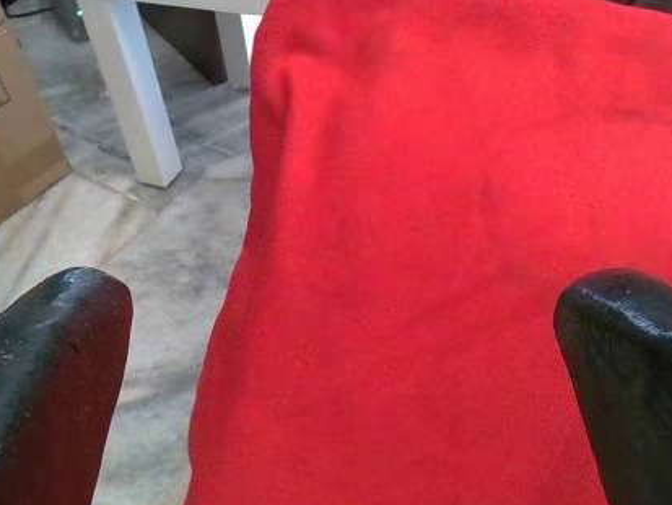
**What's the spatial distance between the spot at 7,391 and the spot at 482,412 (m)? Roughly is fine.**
The distance is about 0.22 m.

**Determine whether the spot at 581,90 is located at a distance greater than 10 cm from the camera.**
Yes

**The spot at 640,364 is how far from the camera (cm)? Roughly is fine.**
Approximately 8 cm.

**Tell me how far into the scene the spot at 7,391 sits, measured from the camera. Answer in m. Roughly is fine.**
The spot at 7,391 sits about 0.06 m away.

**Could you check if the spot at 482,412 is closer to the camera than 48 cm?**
Yes

